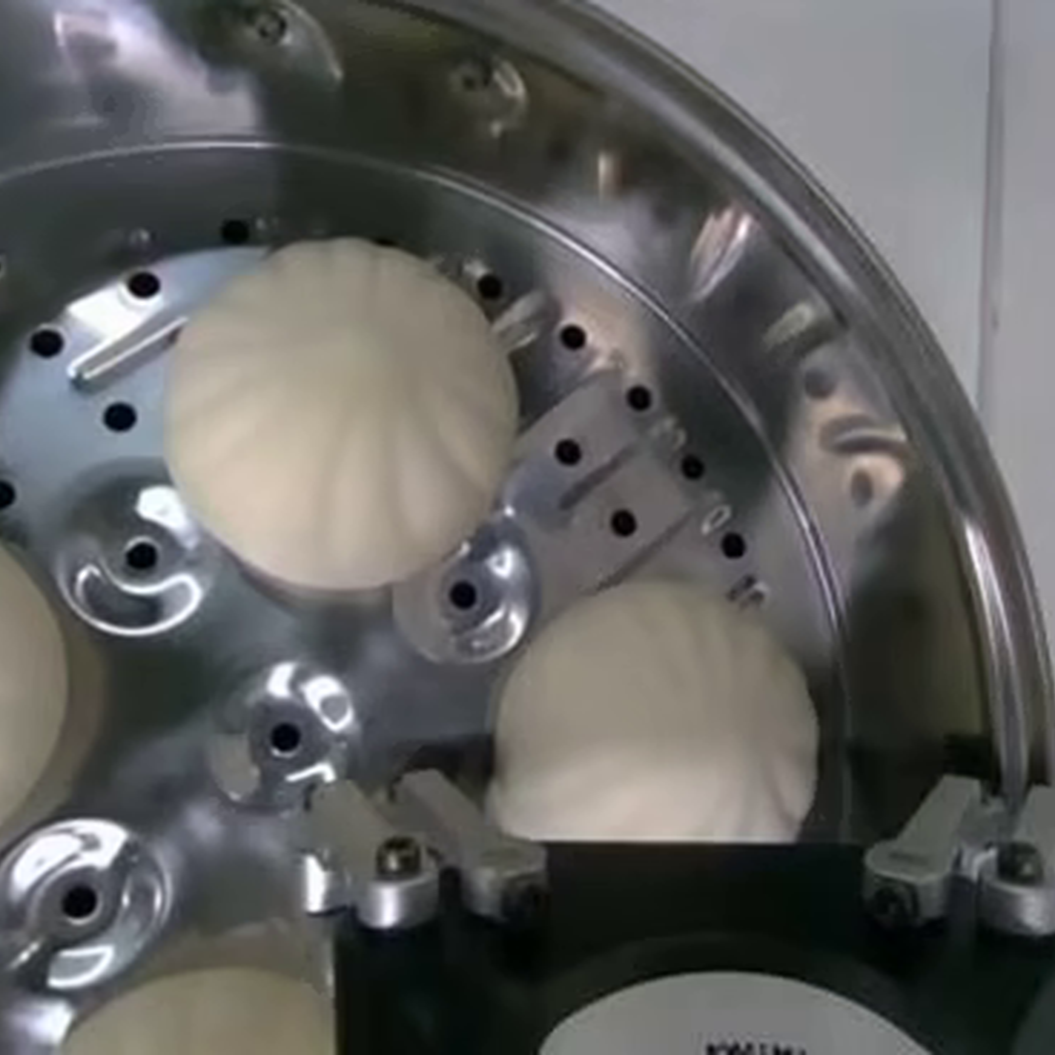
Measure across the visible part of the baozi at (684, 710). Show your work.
Actual size: about 7.2 cm
Opposite edges: (497, 710), (815, 710)
Size in the image = 815 - 497 = 318 px
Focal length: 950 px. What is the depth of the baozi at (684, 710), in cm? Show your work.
Distance from the camera = focal length * actual size / size in the image = 950 * 7.2 / 318 = 21.5 cm
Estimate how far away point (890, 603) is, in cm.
21.9
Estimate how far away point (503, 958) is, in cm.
11.8
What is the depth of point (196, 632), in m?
0.211
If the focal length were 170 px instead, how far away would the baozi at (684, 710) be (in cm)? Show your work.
Distance from the camera = focal length * actual size / size in the image = 170 * 7.2 / 318 = 3.8 cm
